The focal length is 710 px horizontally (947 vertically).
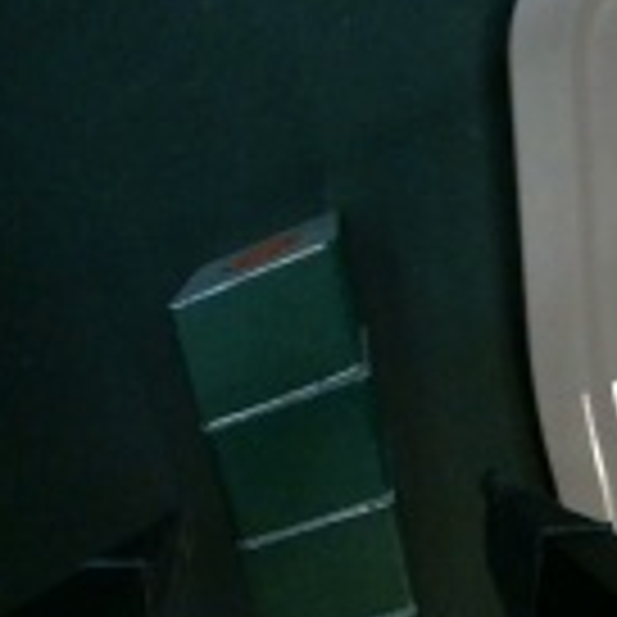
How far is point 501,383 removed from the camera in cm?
20.4

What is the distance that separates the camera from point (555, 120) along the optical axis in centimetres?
19.0

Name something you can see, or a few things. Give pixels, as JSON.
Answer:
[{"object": "dark green segmented block", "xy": [306, 492]}]

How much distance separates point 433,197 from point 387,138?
1.7 cm

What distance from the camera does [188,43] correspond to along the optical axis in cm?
19.7

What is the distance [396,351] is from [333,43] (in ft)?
0.214

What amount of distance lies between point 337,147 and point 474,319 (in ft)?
0.172

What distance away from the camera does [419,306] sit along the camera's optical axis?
0.203 meters

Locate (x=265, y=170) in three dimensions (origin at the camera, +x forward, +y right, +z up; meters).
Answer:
(0.201, -0.012, 0.028)

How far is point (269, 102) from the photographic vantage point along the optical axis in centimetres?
19.8

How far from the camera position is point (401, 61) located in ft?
0.635

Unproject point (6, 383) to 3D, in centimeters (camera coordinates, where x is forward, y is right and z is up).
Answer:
(21.6, -9.2, -1.7)

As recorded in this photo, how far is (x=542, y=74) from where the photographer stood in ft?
0.618

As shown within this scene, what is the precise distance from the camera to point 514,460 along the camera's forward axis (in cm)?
20.8

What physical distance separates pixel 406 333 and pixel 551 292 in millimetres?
40
